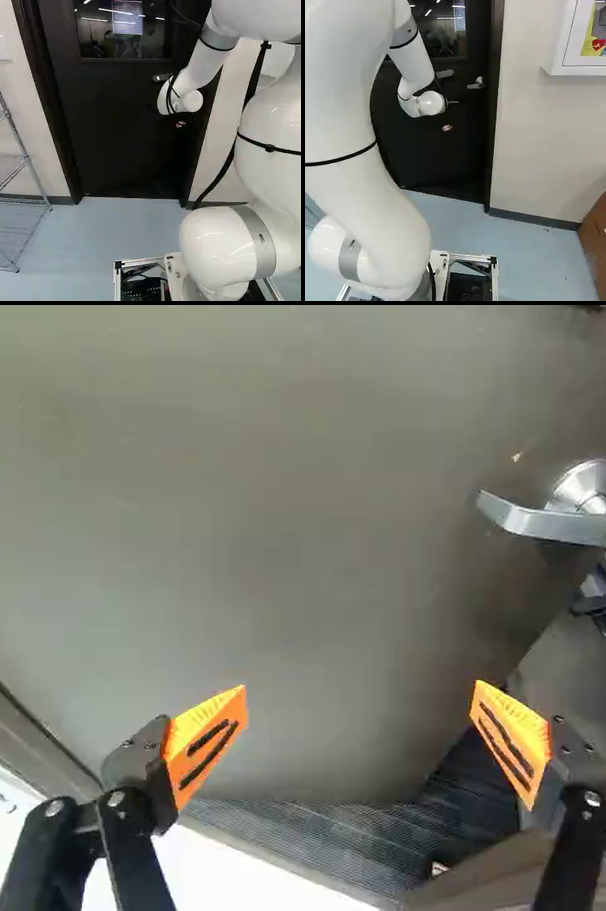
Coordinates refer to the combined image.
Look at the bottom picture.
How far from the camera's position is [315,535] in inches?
12.77

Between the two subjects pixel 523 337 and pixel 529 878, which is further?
pixel 529 878

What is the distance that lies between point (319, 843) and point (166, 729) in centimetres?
96.1

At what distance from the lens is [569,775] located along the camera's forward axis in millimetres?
91

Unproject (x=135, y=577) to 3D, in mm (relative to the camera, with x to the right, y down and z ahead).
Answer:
(-196, -36, 398)

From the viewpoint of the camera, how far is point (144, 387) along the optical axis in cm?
26.3

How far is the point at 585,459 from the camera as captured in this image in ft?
0.77

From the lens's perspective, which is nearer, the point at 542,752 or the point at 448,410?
the point at 542,752

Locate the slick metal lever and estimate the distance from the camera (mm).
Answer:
(559, 526), 226 mm

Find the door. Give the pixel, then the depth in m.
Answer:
[254,534], 0.335 m

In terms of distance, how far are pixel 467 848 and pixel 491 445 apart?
109.7 cm

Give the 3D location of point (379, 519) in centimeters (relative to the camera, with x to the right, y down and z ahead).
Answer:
(7.8, -9.0, 30.1)

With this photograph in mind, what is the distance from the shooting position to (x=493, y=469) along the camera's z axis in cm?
25.4

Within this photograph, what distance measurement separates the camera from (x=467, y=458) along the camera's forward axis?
252 millimetres

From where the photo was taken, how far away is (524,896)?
271mm

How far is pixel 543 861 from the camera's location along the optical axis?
0.26 meters

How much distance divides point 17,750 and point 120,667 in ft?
1.34

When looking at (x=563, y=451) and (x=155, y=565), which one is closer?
(x=563, y=451)

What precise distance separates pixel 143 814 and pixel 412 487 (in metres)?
0.29
